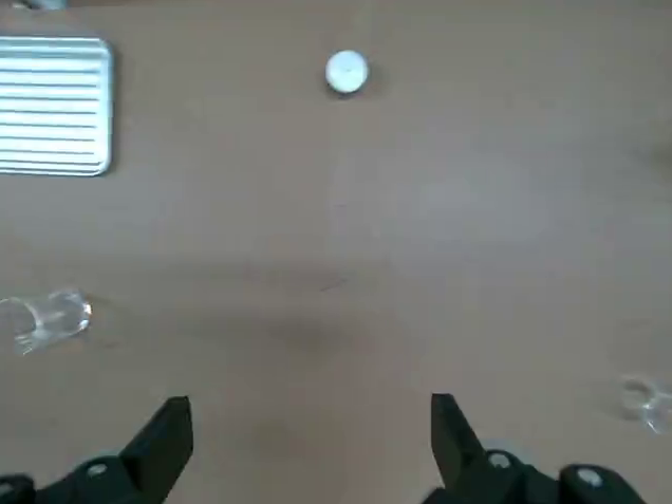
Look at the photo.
So how far away from us is the spot at (202,320) in this picture (mm)?

611

depth of the spot at (510,264)
(Unit: mm)

559

What depth does the camera see the spot at (128,164) at (mm)?

611

Tell me how far into the scene the spot at (86,136) sits, measured from the camera. (Unit: mm)

614

